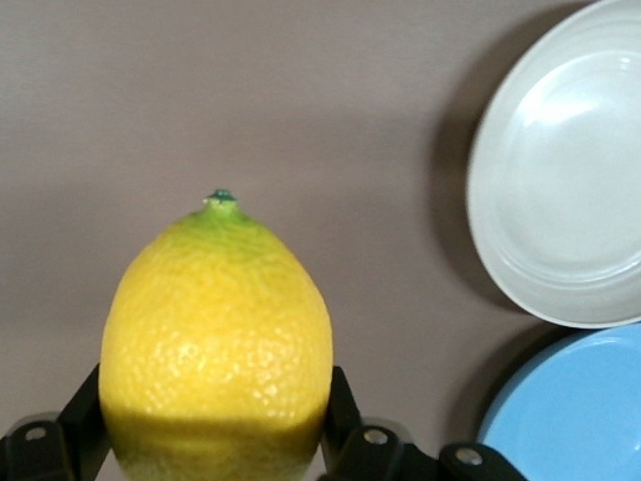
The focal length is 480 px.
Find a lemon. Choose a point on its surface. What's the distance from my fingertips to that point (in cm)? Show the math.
Where the fingertips would meet: pixel (219, 400), depth ≈ 16.4 cm
Lemon: pixel (216, 362), depth ≈ 10.6 cm
Forward = object depth − fingertip depth = 10.6 − 16.4 = -5.8 cm
Right of the fingertips ≈ 0.3 cm
Down from the fingertips ≈ -3.1 cm
Straight-line distance = √(forward² + right² + down²) = √((-5.8)² + 0.3² + (-3.1)²) = 6.6 cm
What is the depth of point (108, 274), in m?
0.29
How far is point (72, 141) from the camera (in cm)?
26.8
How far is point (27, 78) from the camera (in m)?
0.26
